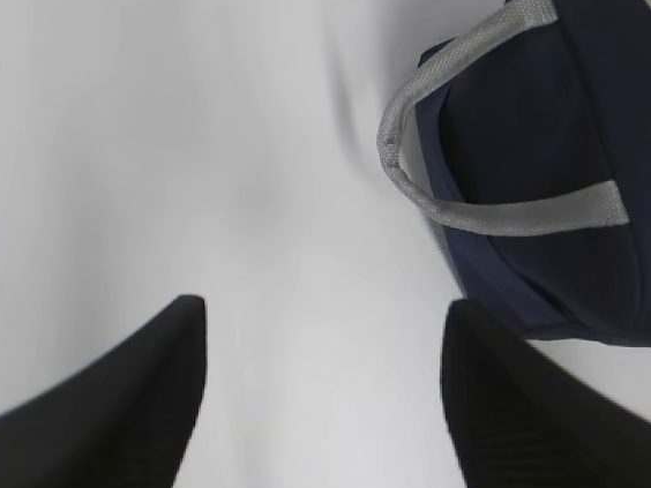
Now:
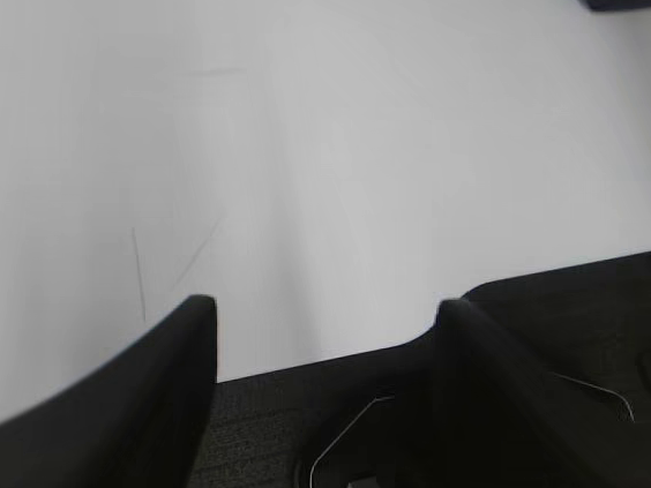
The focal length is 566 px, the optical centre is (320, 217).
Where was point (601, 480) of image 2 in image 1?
on the gripper
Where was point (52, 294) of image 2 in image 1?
out of view
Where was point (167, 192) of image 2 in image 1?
out of view
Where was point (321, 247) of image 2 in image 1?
out of view
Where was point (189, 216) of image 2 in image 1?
out of view
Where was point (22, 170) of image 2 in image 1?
out of view
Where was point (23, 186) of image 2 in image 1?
out of view
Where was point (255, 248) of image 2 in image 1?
out of view
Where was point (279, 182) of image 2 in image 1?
out of view
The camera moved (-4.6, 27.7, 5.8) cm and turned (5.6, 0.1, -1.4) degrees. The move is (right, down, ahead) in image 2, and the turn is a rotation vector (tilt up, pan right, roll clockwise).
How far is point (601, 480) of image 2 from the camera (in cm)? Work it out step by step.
Same point in image 1: it moves with the camera, so can't triangulate
Estimated depth ≈ 5.9 cm
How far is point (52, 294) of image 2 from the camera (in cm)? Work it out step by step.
Same point in image 1: out of view, so can't triangulate
Estimated depth ≈ 31.0 cm
